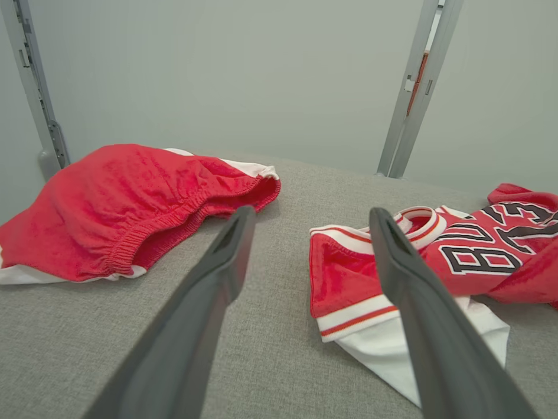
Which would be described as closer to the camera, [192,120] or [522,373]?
[522,373]

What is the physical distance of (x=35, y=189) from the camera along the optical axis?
695 millimetres

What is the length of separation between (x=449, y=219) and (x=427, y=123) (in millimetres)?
542

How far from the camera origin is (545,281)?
0.672ft

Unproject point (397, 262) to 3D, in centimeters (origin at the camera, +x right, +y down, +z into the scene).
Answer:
(3.3, 1.5, 7.8)

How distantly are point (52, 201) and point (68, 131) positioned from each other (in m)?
0.82

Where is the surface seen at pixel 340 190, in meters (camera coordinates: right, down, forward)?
(0.088, -0.027, 0.404)

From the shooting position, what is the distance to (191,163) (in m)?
0.32

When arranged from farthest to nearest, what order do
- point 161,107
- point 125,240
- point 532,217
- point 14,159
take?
point 161,107, point 14,159, point 532,217, point 125,240

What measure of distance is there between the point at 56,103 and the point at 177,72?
405 millimetres

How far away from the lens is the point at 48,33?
2.491ft

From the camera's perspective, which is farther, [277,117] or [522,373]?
[277,117]

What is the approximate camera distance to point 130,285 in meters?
0.25

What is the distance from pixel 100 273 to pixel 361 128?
0.67 metres

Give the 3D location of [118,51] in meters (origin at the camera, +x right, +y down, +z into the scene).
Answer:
(-0.413, -0.409, 0.749)

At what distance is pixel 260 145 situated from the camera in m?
0.81

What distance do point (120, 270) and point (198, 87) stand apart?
65.0 cm

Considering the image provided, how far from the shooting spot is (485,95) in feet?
2.08

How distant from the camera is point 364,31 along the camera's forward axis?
0.62 meters

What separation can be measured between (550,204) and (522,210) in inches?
1.22

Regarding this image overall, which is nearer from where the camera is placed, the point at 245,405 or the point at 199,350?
the point at 199,350

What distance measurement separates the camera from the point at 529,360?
20.8 cm

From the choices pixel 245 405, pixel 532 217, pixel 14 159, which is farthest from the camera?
pixel 14 159
